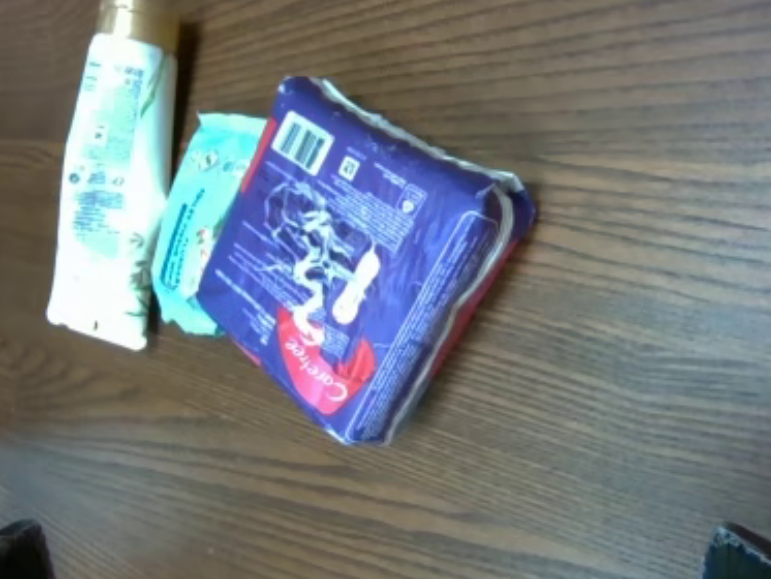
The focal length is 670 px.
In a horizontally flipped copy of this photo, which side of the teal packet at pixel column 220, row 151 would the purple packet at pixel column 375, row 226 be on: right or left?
left
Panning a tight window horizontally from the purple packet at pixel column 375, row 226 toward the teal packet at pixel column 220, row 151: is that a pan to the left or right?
left
